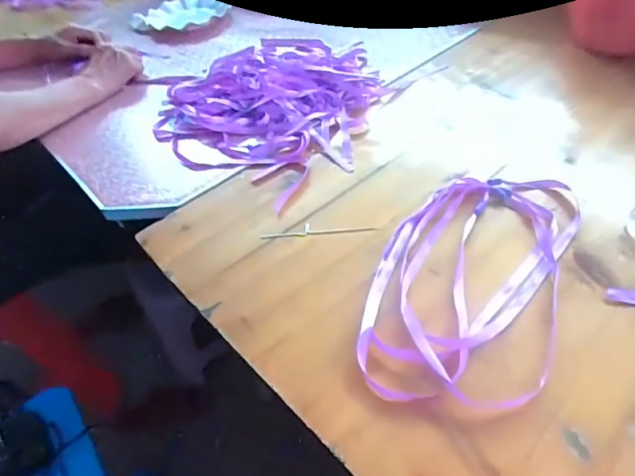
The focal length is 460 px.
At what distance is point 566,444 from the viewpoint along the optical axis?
306 mm

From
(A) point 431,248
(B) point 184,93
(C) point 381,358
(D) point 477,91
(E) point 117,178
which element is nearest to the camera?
(C) point 381,358

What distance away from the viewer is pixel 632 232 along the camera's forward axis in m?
0.430

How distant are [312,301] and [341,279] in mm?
35

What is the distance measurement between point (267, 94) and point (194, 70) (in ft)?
0.788

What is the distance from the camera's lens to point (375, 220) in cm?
48.9

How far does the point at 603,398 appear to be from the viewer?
12.68 inches

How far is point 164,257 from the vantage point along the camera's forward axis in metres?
0.479

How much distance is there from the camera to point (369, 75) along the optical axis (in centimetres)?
71.4

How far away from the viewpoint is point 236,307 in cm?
42.4

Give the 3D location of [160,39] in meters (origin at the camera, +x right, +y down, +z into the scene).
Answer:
(-0.324, -0.411, 0.948)

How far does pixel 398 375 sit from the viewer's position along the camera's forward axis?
355mm

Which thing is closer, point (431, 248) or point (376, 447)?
point (376, 447)

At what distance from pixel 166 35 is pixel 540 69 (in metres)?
0.723

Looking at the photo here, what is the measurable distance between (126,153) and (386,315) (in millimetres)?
446

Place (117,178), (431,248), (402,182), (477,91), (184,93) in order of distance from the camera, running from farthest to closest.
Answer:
(184,93), (477,91), (117,178), (402,182), (431,248)

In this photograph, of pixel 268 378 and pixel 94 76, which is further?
pixel 94 76

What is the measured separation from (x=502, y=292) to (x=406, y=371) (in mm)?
117

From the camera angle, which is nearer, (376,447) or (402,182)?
(376,447)

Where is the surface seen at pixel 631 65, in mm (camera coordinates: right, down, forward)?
(464, -256, 676)

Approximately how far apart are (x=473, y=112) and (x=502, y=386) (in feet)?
1.376

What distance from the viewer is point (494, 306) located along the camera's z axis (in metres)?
0.392

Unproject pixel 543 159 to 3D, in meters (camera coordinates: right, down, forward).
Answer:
(0.270, -0.094, 0.546)
